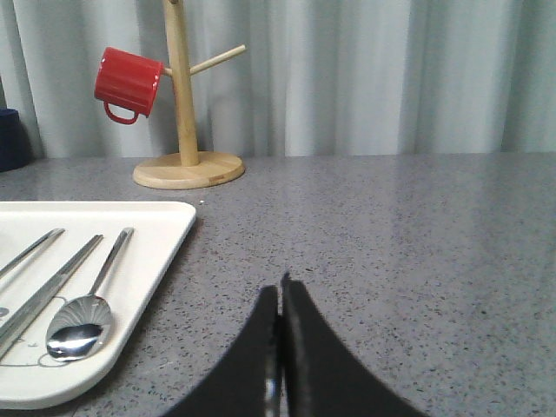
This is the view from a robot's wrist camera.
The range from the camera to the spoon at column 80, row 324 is 27 centimeters.
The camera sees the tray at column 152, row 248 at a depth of 38 centimeters.
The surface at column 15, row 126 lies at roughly 63 centimeters from the camera.
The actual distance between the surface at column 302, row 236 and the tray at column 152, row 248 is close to 14 centimeters.
